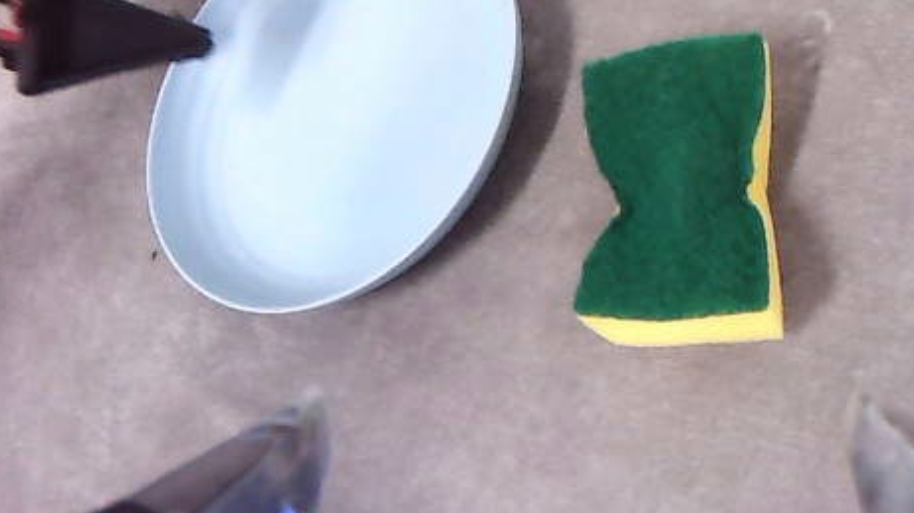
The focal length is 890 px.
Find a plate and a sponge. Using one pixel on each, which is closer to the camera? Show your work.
Plate: pixel (320, 149), depth ≈ 41.4 cm
Sponge: pixel (681, 270), depth ≈ 28.5 cm
Compare the depths: 28.5 < 41.4
Answer: sponge
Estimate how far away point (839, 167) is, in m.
0.311
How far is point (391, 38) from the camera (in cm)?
41.5
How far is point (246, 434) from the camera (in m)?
0.105
